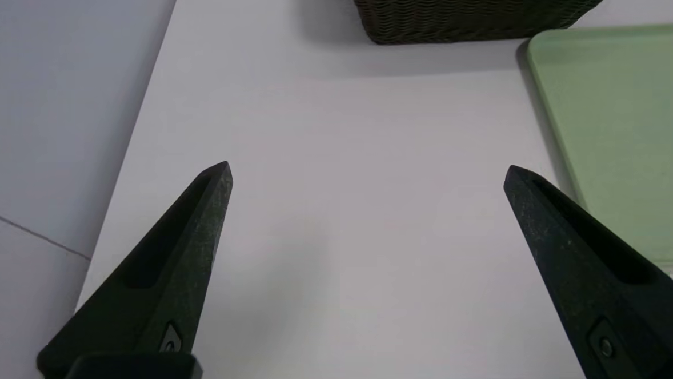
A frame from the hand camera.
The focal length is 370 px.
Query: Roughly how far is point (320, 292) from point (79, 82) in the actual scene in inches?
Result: Estimated: 11.4 inches.
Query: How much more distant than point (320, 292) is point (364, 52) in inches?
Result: Depth difference is 5.1 inches.
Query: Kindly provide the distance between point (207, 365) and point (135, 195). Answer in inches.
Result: approx 6.8 inches
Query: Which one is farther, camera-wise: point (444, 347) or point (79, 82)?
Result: Point (79, 82), by depth.
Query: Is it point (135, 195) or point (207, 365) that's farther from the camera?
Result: The farther one is point (135, 195).
